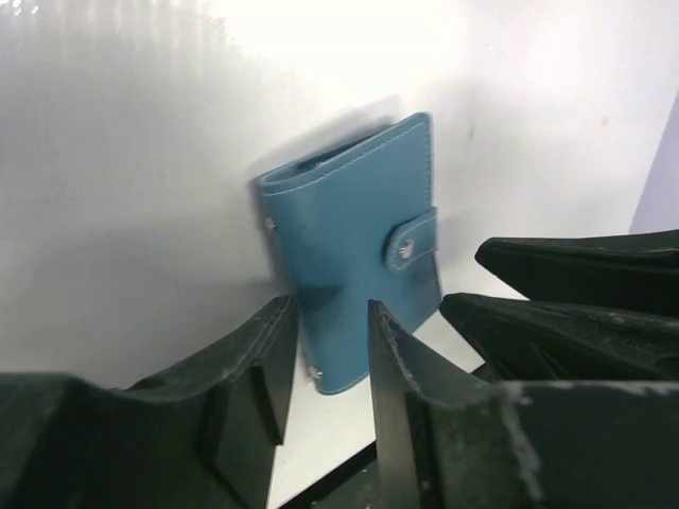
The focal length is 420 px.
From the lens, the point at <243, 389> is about 76 millimeters away.
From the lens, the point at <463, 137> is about 222 millimeters away.
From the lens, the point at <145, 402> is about 41 millimeters away.
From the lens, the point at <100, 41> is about 101 millimeters away.
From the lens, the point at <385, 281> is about 186 millimeters away.
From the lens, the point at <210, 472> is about 63 millimeters away.
